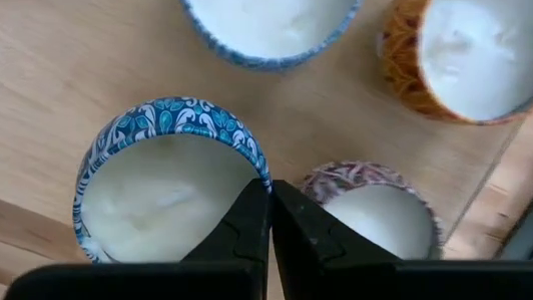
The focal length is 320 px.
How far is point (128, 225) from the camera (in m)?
0.102
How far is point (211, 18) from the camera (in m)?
0.100
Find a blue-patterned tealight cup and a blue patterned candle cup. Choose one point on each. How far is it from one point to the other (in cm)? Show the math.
Blue-patterned tealight cup: at (170, 120), depth ≈ 8.8 cm
Blue patterned candle cup: at (172, 160), depth ≈ 9.9 cm
Gap across the image ≈ 1.2 cm
Depth gap = 9.9 − 8.8 = 1.1 cm
Straight-line distance = √(gap across the image² + depth gap²) = √(1.2² + 1.1²) = 1.6 cm
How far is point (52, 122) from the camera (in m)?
0.138
